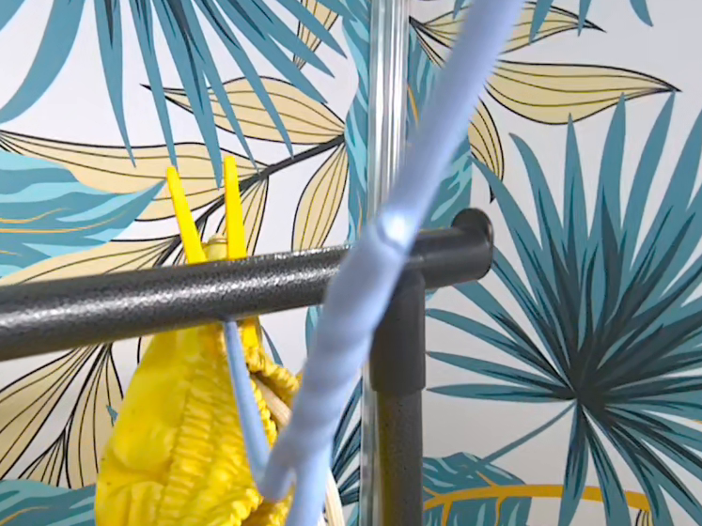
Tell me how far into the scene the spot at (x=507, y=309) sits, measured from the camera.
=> 28.8 in.
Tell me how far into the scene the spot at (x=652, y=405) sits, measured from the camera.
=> 25.2 in.
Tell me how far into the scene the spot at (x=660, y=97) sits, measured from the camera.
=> 24.4 in.
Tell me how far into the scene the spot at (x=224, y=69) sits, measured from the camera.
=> 25.1 in.
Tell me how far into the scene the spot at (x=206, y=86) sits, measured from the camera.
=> 24.5 in.
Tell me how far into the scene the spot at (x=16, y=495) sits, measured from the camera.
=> 19.3 in.
